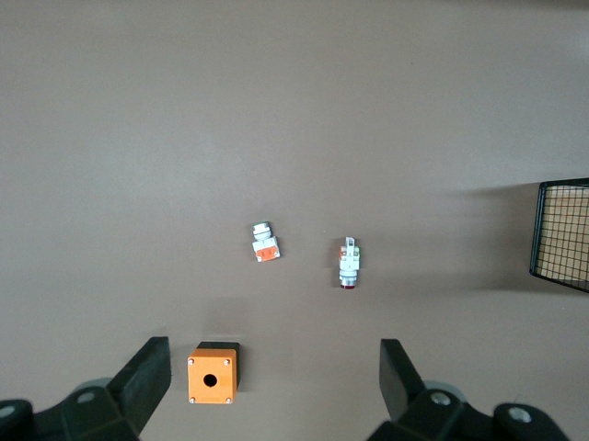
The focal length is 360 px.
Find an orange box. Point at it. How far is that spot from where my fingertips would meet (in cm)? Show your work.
Where the fingertips would meet: at (275, 359), depth ≈ 16.4 cm
Orange box: at (213, 369), depth ≈ 56.6 cm
Ahead = object depth − fingertip depth = 56.6 − 16.4 = 40.2 cm
Right of the fingertips ≈ -12.3 cm
Down from the fingertips ≈ 17.0 cm
Total distance = √(ahead² + right² + down²) = √(40.2² + (-12.3)² + 17.0²) = 45.3 cm
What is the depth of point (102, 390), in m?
0.108
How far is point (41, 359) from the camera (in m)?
0.635
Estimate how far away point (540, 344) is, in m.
0.607
